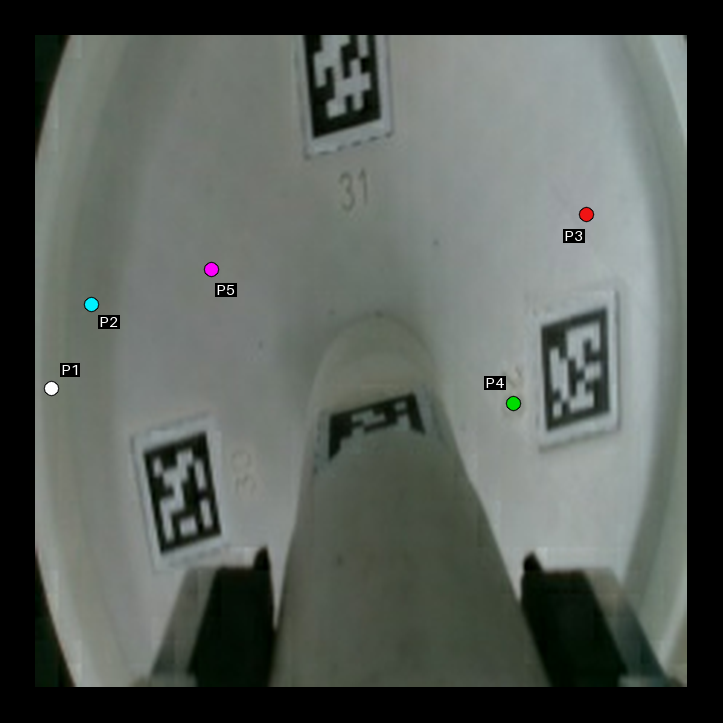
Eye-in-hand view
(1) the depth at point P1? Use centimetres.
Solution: around 13.8 cm
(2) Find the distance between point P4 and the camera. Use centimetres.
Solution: around 14.6 cm
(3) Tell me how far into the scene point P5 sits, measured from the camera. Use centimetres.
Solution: around 13.8 cm
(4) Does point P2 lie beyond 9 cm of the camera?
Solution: yep
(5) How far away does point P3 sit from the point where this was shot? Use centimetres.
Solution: around 13.8 cm
